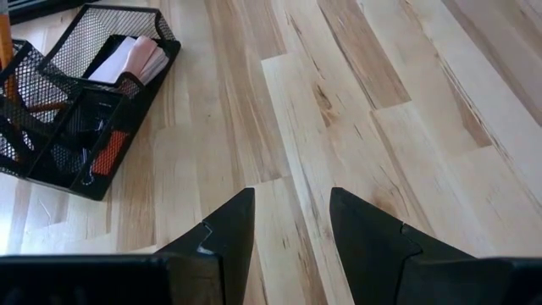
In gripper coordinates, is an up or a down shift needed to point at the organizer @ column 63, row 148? down
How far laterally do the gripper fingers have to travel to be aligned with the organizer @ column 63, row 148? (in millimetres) left 223 mm
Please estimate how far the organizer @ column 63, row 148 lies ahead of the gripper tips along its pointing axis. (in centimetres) around 16.3 cm
